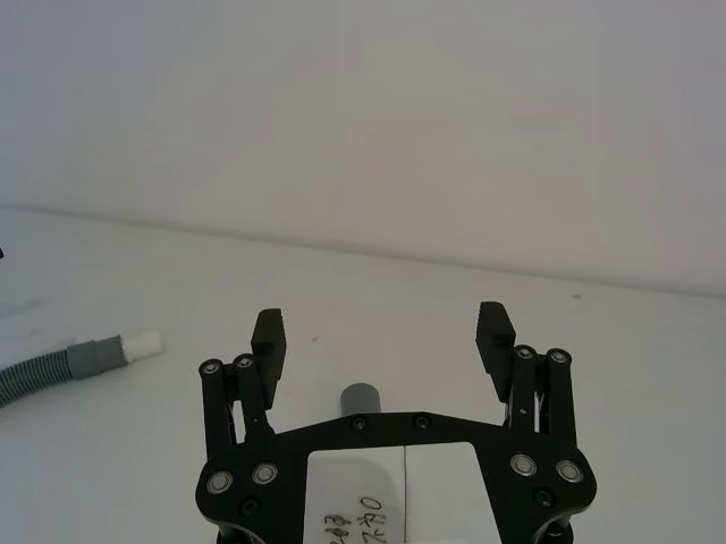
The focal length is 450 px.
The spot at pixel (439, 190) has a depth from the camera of 45.2 cm.
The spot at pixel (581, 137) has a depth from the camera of 39.9 cm.
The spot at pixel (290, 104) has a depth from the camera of 42.9 cm.
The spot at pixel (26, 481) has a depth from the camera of 27.0 cm.
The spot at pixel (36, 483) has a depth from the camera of 26.9 cm.
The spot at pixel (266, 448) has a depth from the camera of 11.4 cm.
